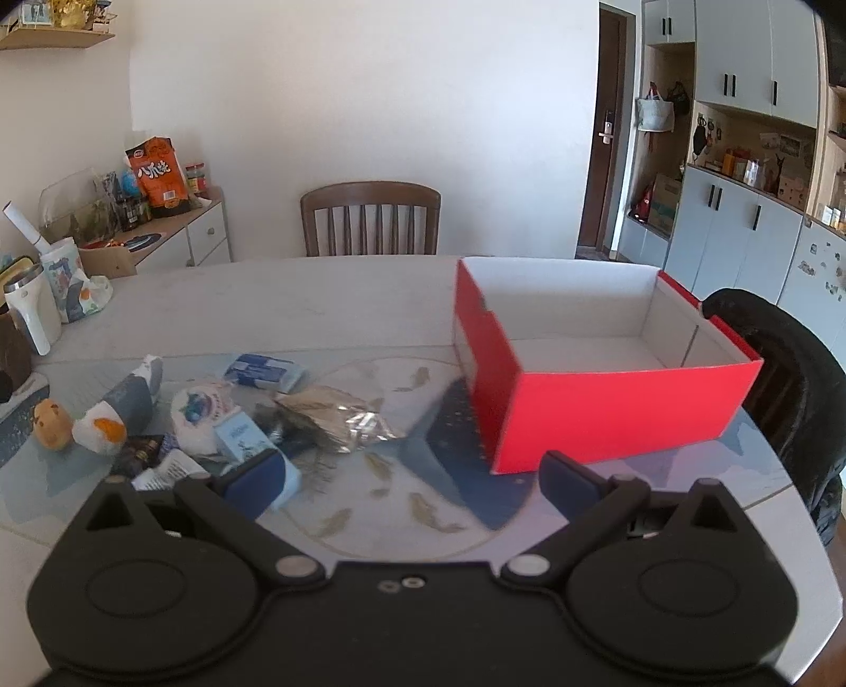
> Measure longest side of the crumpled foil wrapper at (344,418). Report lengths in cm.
10.0 cm
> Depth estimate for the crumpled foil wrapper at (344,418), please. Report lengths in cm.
30.4 cm
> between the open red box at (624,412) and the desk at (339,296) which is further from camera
the desk
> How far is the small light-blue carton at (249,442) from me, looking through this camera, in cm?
27.7 cm
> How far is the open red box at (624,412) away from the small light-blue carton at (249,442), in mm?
295 mm
